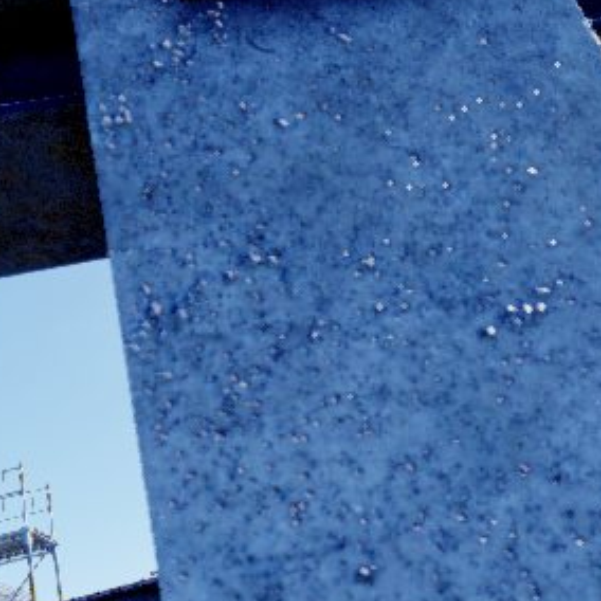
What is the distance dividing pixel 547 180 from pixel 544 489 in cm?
34

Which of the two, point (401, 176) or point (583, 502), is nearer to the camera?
point (583, 502)

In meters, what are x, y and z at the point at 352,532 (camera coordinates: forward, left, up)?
(0.54, -0.04, -0.19)

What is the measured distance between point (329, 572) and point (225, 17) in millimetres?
653

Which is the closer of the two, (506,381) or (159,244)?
(506,381)

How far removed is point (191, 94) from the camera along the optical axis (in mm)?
800

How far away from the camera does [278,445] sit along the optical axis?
0.58 meters

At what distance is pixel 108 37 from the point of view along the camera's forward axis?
85 cm

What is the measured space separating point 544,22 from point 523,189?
268 mm

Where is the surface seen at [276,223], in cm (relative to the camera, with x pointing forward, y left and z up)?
(70, 2, 7)

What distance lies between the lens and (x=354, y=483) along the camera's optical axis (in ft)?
1.84

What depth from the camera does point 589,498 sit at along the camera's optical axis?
54 centimetres

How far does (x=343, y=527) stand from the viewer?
54 cm

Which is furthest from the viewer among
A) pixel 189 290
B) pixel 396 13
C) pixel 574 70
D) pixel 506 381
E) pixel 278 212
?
pixel 396 13

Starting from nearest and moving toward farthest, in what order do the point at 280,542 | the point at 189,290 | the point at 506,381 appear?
the point at 280,542
the point at 506,381
the point at 189,290

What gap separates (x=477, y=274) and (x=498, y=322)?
2.3 inches

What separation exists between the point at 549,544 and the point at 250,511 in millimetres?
250

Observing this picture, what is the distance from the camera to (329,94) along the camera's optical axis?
797 mm

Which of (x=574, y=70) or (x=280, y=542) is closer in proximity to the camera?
(x=280, y=542)

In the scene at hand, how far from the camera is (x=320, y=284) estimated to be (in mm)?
665

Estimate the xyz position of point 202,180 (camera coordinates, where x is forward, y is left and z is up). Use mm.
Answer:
(735, 96, 118)

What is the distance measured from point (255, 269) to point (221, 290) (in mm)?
40

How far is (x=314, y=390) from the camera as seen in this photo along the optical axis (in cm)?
61
